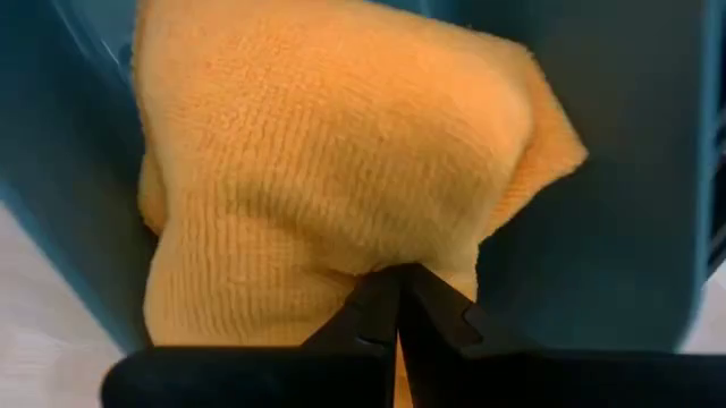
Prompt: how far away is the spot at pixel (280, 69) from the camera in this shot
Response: Depth: 8.0 cm.

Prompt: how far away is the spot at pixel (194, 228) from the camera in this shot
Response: Depth: 8.3 cm.

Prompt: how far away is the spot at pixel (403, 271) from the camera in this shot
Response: Depth: 9.3 cm.

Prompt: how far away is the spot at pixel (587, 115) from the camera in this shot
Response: Depth: 10.6 cm.

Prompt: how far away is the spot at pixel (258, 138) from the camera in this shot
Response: Depth: 8.0 cm.

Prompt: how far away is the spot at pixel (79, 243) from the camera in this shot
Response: Depth: 8.6 cm.

